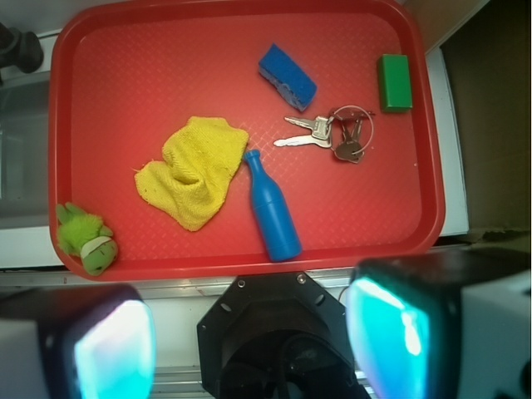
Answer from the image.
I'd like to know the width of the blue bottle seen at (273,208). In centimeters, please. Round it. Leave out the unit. 3
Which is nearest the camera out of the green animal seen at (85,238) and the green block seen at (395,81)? green animal
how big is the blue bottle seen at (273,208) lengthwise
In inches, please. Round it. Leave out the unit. 4
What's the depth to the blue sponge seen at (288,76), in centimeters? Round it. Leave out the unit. 27
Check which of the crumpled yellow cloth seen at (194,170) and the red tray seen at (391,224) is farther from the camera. red tray
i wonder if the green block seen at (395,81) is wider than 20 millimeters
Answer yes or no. Yes.
